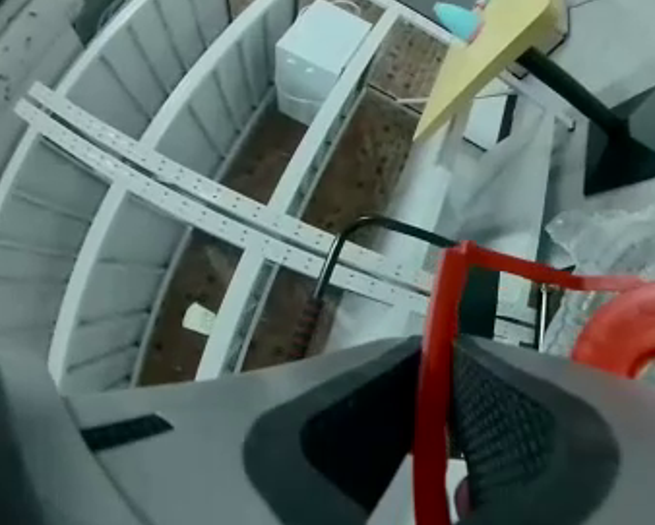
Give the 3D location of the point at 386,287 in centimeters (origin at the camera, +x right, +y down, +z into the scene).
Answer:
(16.2, 7.4, 83.2)

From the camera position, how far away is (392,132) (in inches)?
60.43

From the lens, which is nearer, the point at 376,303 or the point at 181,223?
the point at 376,303

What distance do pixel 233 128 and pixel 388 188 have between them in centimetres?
83.4

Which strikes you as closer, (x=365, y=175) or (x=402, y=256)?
(x=402, y=256)

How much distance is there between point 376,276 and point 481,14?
0.898m

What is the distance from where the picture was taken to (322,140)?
0.835 metres

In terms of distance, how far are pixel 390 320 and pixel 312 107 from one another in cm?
87.8

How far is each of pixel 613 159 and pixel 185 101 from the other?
147.6cm

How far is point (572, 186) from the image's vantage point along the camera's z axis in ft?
2.944

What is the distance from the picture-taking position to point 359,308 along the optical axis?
112.0 centimetres

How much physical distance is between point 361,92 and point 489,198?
0.893 meters

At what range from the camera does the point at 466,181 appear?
153.0cm

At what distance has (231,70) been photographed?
100.6cm

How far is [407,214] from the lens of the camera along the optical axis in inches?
38.95

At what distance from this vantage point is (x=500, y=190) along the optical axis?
1180 mm

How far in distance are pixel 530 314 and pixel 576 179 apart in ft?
2.085

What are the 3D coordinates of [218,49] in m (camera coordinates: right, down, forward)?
(-0.402, -0.640, 0.814)

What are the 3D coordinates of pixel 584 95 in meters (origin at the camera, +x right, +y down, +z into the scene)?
(0.785, -0.509, 0.571)

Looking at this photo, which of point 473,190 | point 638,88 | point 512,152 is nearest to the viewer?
point 638,88

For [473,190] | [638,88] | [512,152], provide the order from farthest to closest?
[473,190], [512,152], [638,88]

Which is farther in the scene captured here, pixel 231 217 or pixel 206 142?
pixel 206 142

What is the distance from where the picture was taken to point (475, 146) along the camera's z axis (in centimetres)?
154.0
